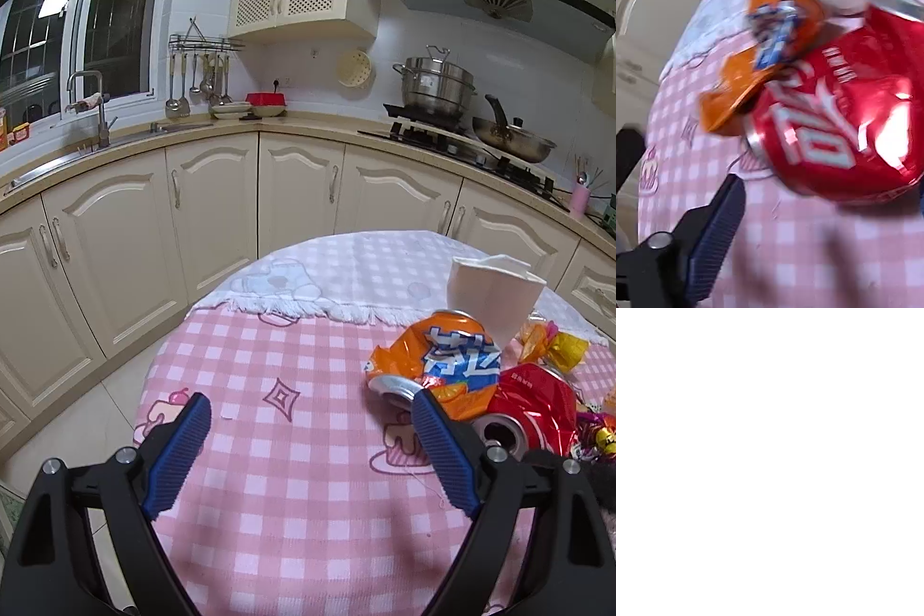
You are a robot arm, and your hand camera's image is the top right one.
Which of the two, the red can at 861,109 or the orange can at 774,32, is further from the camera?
orange can
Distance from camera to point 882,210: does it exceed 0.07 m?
Yes.
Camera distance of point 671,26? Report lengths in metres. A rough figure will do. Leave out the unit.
0.99
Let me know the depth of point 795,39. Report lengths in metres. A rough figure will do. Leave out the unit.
0.15
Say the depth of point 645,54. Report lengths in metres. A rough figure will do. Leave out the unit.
0.98
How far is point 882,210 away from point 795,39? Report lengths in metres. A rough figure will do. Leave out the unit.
0.10
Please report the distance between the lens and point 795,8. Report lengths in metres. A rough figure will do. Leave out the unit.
0.15
